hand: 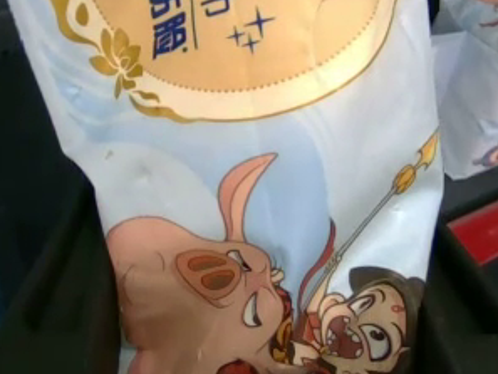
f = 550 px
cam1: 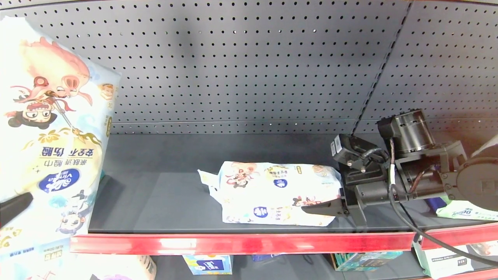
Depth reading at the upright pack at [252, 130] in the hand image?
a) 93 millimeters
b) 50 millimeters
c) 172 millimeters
a
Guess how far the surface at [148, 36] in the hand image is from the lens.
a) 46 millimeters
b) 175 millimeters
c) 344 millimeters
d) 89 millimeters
d
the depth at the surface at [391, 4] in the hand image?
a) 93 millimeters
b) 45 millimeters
a
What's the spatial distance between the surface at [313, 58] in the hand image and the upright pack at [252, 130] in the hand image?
15 millimeters.
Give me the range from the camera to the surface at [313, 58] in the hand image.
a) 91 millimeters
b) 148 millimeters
a
